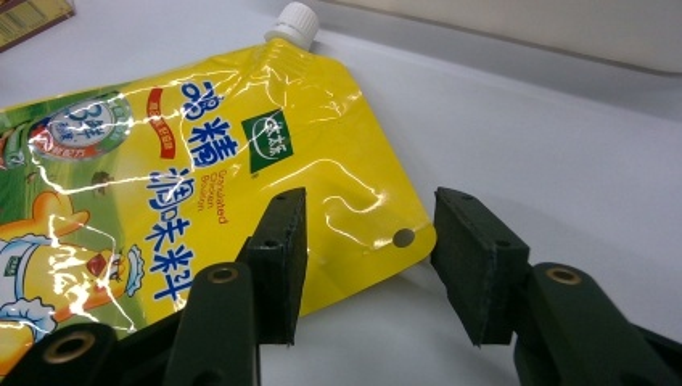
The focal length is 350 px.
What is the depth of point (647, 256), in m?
0.107
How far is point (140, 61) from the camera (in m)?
0.211
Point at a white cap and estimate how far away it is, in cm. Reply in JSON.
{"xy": [296, 26], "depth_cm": 16.7}
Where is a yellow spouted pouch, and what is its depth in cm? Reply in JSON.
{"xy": [148, 163], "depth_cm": 15.2}
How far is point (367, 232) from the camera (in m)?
0.116
